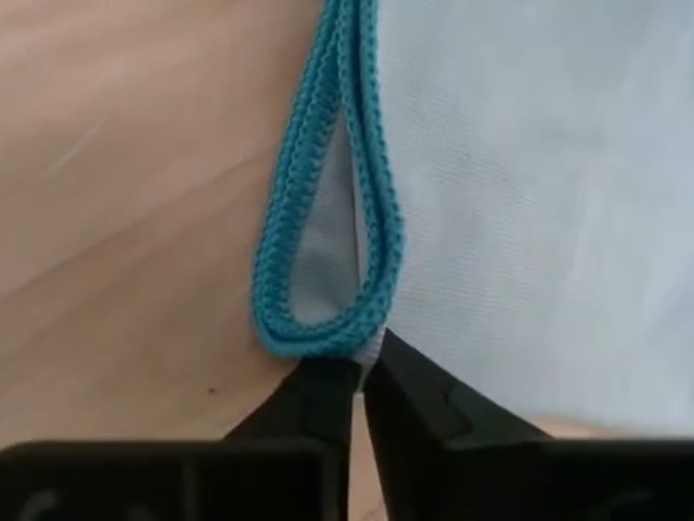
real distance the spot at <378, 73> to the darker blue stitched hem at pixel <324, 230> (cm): 3.7
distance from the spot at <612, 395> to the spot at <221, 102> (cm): 15.9
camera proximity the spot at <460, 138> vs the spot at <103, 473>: spot at <103, 473>
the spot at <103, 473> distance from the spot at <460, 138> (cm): 11.3
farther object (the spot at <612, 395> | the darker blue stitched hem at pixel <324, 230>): spot at <612, 395>
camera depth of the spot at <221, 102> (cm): 9.7
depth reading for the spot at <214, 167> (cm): 9.7
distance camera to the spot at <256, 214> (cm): 10.2
